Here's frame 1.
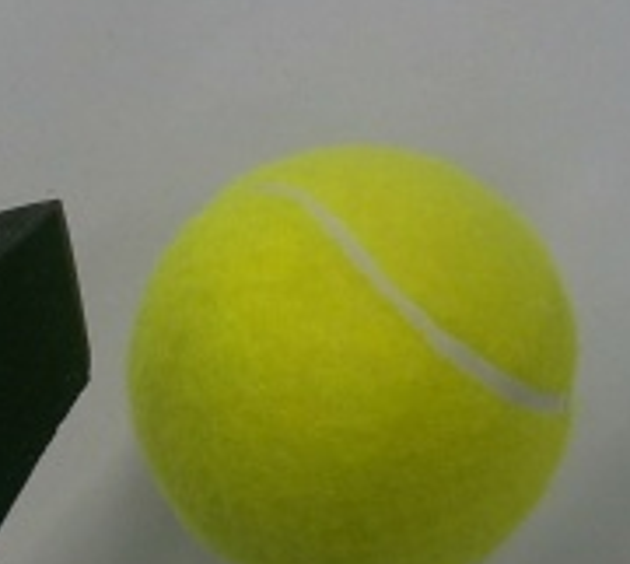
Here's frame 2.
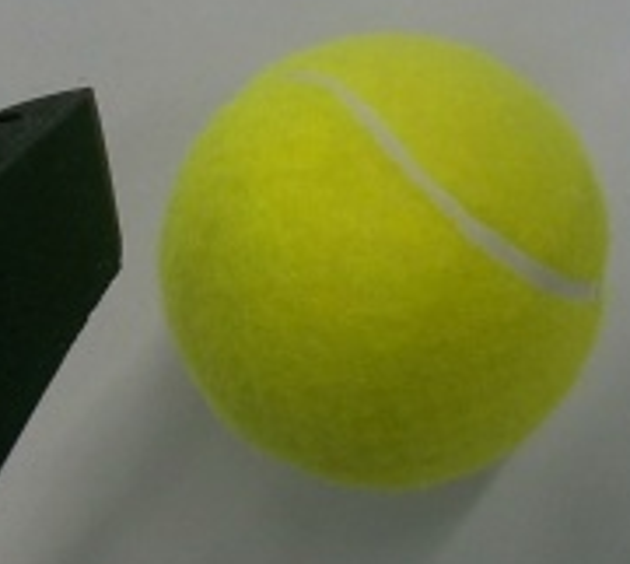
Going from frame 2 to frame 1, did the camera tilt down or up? up
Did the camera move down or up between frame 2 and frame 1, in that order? up
